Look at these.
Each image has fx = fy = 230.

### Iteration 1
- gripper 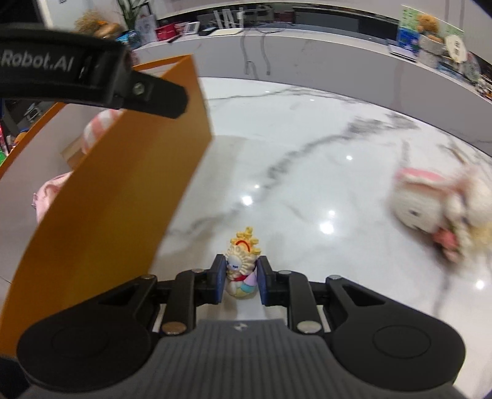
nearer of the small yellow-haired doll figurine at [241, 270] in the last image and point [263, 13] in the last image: the small yellow-haired doll figurine at [241, 270] in the last image

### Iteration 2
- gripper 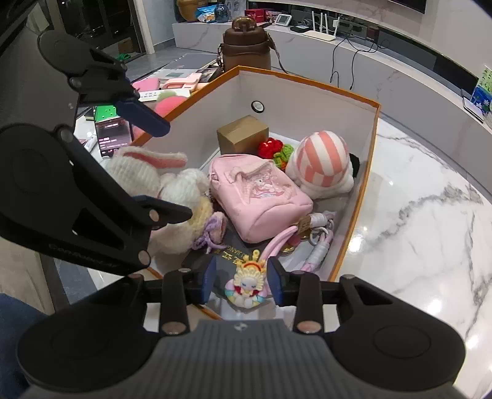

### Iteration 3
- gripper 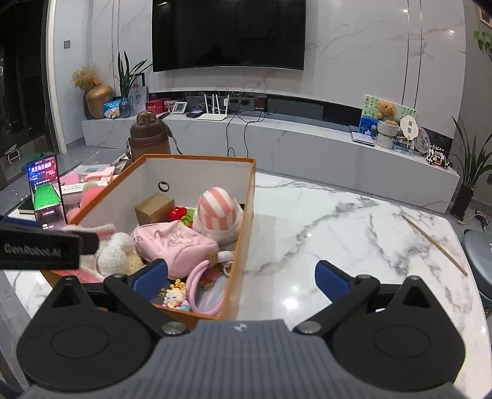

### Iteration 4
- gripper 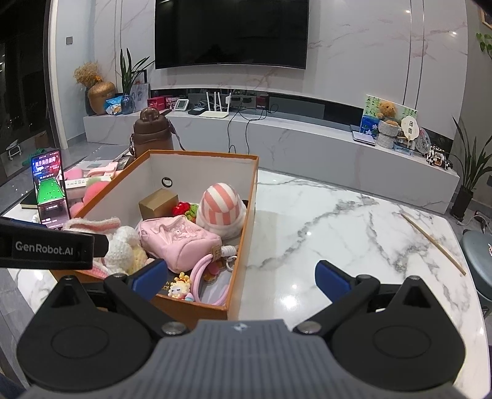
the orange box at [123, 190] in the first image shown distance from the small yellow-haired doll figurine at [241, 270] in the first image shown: 9.6 centimetres
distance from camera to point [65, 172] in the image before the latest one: 156.3 centimetres
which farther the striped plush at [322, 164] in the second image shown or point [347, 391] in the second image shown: the striped plush at [322, 164] in the second image shown
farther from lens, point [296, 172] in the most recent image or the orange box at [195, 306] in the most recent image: point [296, 172] in the most recent image
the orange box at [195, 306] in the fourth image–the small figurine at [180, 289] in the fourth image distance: 8.4 centimetres
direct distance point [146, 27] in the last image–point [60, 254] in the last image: 222.0 centimetres
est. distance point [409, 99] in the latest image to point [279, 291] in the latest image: 158.4 centimetres
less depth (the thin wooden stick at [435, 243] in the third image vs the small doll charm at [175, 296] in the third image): the small doll charm
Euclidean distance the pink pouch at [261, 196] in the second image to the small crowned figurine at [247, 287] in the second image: 8.8 centimetres
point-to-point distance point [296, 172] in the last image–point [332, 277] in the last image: 141.7 centimetres
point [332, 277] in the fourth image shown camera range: 11.0 centimetres
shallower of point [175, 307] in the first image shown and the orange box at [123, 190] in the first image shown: point [175, 307] in the first image shown
